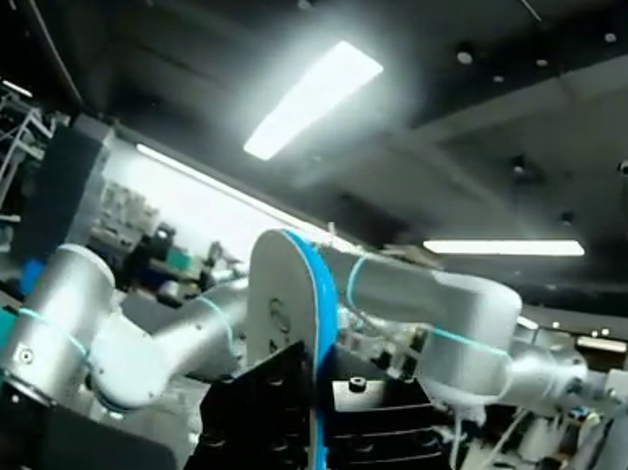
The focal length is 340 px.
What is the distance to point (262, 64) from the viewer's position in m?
2.782

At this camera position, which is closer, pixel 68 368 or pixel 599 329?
pixel 68 368

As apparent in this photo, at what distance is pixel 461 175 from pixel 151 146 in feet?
12.616

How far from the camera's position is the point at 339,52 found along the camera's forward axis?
1.699 metres

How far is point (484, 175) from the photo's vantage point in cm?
312.5

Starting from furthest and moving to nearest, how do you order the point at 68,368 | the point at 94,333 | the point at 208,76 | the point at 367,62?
the point at 208,76 > the point at 367,62 > the point at 94,333 > the point at 68,368

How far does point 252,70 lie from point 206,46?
50.5cm

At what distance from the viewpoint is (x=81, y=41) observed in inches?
114.61

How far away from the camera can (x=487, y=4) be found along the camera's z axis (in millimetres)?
1543

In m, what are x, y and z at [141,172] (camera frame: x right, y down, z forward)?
(-2.337, -0.836, 4.192)

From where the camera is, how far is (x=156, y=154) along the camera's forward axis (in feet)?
13.865

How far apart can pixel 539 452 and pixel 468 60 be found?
4375mm

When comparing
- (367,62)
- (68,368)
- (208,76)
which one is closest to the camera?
(68,368)

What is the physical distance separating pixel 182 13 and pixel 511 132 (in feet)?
9.918

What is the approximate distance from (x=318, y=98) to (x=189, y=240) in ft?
9.790

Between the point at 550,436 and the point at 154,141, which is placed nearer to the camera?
the point at 550,436

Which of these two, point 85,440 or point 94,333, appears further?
point 85,440

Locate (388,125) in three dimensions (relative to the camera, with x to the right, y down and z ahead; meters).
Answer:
(0.697, -1.019, 3.036)

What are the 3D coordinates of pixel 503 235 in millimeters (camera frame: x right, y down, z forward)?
(2480, 24, 4003)

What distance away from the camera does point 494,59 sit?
1.916 m

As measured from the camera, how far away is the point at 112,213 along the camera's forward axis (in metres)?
3.867

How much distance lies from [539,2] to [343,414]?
7.555 ft

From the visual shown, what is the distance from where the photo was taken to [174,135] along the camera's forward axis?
4284 mm
